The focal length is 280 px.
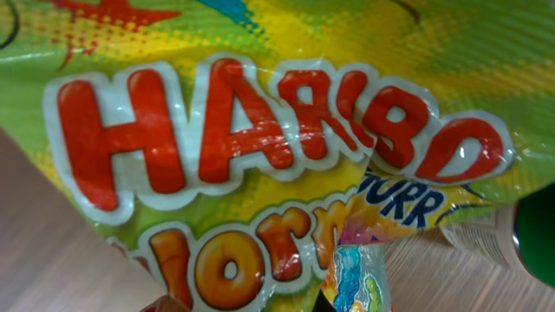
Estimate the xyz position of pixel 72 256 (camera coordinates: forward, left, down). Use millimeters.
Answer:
(169, 123, 61)

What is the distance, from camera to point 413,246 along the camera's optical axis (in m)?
0.20

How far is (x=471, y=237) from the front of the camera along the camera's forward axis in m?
0.18

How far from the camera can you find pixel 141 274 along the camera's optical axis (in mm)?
174

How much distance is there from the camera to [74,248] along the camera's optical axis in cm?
16.9

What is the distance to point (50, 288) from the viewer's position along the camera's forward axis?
166mm

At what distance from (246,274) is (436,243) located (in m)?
0.20

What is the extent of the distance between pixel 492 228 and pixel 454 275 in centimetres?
7.1

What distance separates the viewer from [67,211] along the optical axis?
16.9 cm

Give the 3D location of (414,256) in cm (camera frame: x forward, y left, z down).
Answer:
(20.3, -10.1, 7.4)

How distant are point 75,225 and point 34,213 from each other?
0.02 metres

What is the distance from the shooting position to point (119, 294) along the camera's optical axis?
0.17 meters

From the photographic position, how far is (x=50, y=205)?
16.8cm

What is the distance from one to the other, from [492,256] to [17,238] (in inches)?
11.12

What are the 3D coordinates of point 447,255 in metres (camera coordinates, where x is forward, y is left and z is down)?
(0.207, -0.128, 0.075)

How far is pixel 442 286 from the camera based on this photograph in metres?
0.21

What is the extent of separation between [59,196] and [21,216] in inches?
0.92
